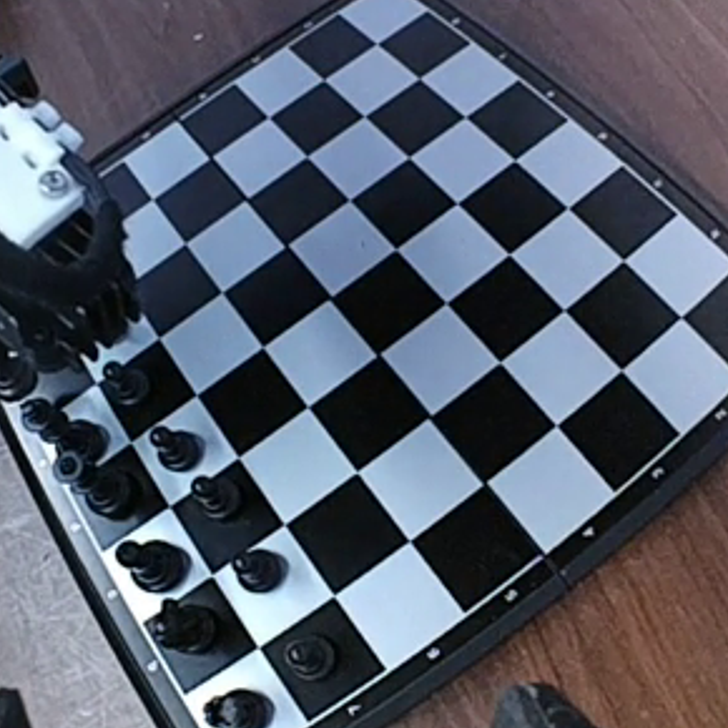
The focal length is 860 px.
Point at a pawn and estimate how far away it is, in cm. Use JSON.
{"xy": [159, 563], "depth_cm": 29.0}
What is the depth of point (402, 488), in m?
0.286
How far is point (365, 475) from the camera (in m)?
0.292
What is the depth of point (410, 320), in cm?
31.6
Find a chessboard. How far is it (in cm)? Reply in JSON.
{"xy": [448, 337], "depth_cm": 30.8}
